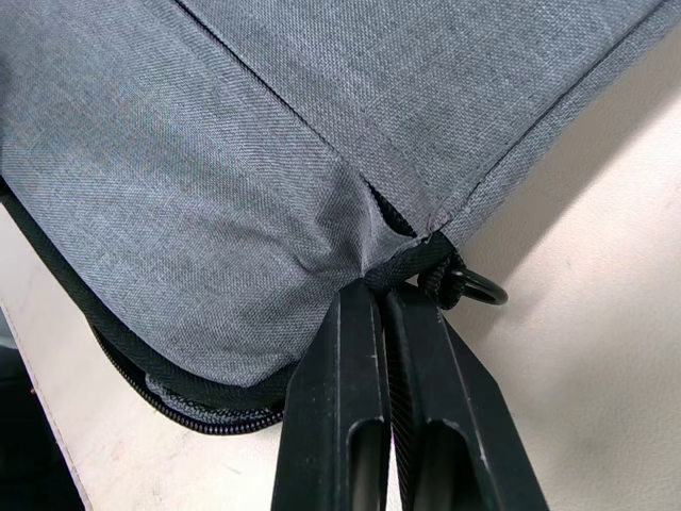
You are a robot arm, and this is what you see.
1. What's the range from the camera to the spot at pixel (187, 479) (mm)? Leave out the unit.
144
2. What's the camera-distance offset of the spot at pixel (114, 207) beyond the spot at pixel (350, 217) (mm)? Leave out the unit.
22
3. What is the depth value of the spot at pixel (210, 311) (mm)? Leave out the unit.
102
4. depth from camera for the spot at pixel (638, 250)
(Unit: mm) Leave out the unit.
103
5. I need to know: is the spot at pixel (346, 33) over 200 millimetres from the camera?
no
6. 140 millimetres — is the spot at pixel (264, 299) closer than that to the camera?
yes
